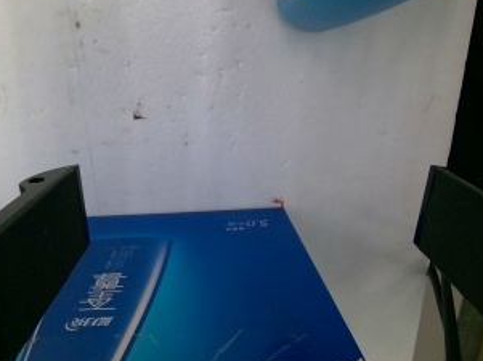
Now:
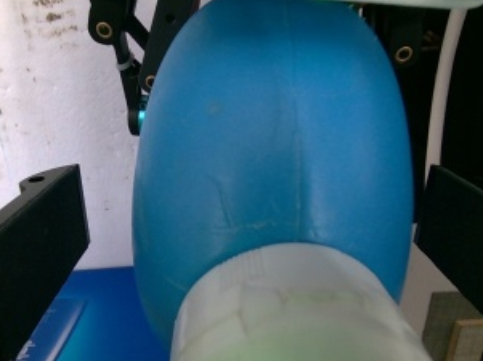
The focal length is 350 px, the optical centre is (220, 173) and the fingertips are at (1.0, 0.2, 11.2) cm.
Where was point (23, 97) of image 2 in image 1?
[105, 8]
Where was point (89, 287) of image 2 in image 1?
[167, 228]
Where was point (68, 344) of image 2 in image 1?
[164, 276]
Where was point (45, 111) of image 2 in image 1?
[128, 26]
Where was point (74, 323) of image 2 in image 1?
[164, 258]
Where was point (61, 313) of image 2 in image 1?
[146, 250]
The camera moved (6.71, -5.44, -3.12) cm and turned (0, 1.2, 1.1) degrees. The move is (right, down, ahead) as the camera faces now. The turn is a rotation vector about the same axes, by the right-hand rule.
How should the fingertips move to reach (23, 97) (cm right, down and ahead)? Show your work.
Same point in image 1: (105, 8)
Lens distortion: small
With the camera's turn undone = (105, 8) rotated by (0, -1.2, -1.1) degrees = (94, 9)
Parallax in y = 9 - 97 = -88 px
Pixels from centre = 9 - 173 = -164 px
Depth = (focal length * move down - pixels from centre * move ahead) / parallax = (350 * (-5.44) - (-164) * (-3.12)) / (-88) = (-1904 - 511.68) / (-88) = -2415.68 / (-88) = 27.5 cm
Right of the camera: about -15.7 cm
Down from the camera: about -6.0 cm
Offset = (right, down, depth) - fingertips = (-15.7, -6.0, 27.5) - (1.0, 0.2, 11.2) = (-16.7, -6.2, 16.3) cm
Is that point where the fingertips would close? no
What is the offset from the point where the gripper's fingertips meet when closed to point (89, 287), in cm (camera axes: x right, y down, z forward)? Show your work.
Same point in image 1: (167, 228)
Lens distortion: small
With the camera's turn undone = (167, 228) rotated by (0, -1.2, -1.1) degrees = (161, 229)
Parallax in x = 161 - 89 = 72 px
Pixels from centre = 161 - 220 = -59 px
Depth = (focal length * move right - pixels from centre * move ahead) / parallax = (350 * 6.71 - (-59) * (-3.12)) / 72 = (2348.5 - 184.08) / 72 = 2164.42 / 72 = 30.1 cm
Right of the camera: about -11.4 cm
Down from the camera: about 10.0 cm
Offset = (right, down, depth) - fingertips = (-11.4, 10.0, 30.1) - (1.0, 0.2, 11.2) = (-12.4, 9.8, 18.9) cm
Is that point where the fingertips would close? no
